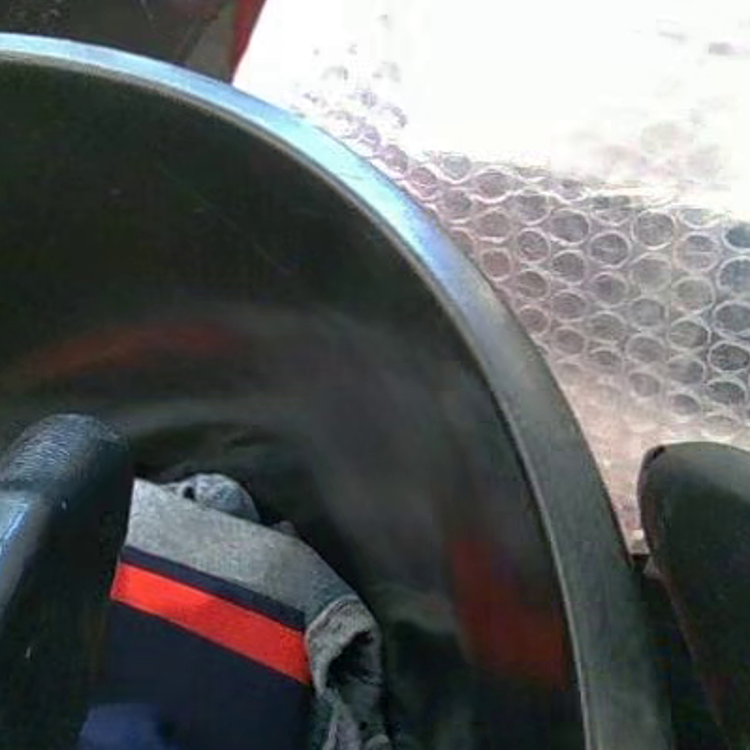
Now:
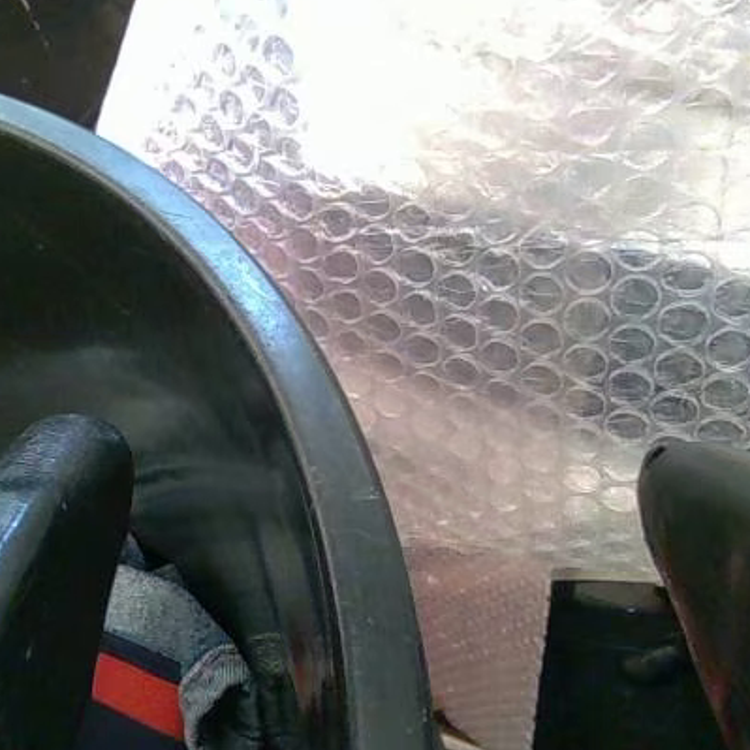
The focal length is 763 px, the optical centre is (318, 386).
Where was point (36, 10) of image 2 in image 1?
out of view
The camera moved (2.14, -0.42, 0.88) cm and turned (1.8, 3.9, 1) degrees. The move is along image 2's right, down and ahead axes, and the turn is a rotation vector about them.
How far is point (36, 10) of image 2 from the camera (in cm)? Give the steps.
In image 1: out of view, so can't triangulate
Estimated depth ≈ 37.9 cm
